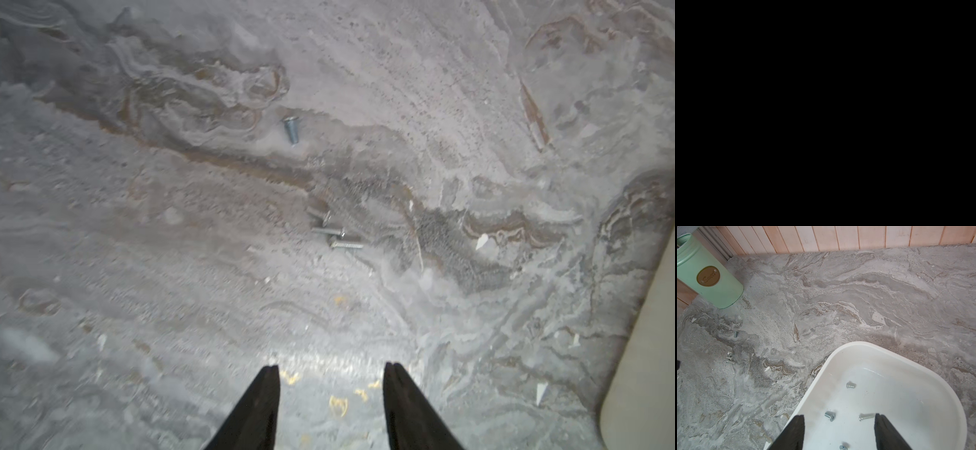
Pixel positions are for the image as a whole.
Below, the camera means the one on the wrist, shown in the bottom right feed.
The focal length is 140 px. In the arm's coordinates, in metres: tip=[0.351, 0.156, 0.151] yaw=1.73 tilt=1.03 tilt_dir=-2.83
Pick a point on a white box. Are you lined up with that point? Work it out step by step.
White box: pixel (865, 344)
Where the gripper would land if it went straight down: (865, 428)
Error right in the picture ≈ 0.016 m
Error up in the picture ≈ 0.096 m
Picture right, in the arm's axes = (cos(yaw), sin(yaw)) = (cos(1.73), sin(1.73)) = (-0.159, 0.987)
Picture up, in the arm's axes = (-sin(yaw), cos(yaw)) = (-0.987, -0.159)
Move = error right × picture right + error up × picture up = 0.016 × (-0.159, 0.987) + 0.096 × (-0.987, -0.159) = (-0.097, 0.001) m
New position = tip + move = (0.351, 0.156) + (-0.097, 0.001) = (0.254, 0.157) m
Length of the move = √((-0.097)² + 0.001²) = 0.097 m
Lined up (within 0.02 m)? 0.097 ≥ 0.02, so no
